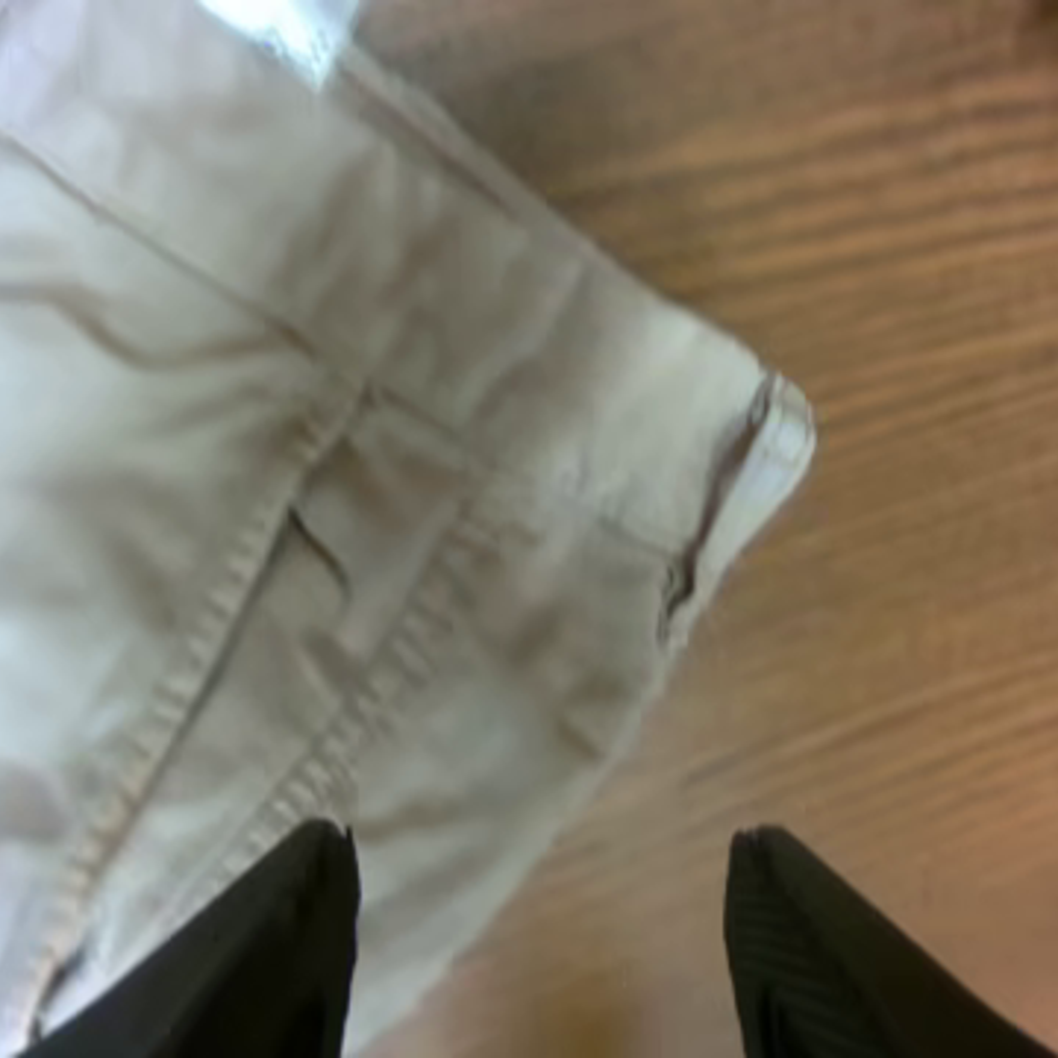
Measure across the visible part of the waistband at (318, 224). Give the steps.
Physical size ~ 5.4 cm
Opposite edges: (273, 319), (389, 81)
Size in pixels = sqrt((389 - 273)**2 + (319 - 81)**2) = 265 px
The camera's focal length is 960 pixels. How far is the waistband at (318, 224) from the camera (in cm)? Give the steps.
Distance = focal length * physical size / size in pixels = 960 * 5.4 / 265 = 19.6 cm
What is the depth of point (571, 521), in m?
0.235
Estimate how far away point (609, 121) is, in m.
0.201
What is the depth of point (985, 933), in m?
0.326
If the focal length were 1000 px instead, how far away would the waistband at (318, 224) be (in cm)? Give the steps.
Distance = focal length * physical size / size in pixels = 1000 * 5.4 / 265 = 20.4 cm
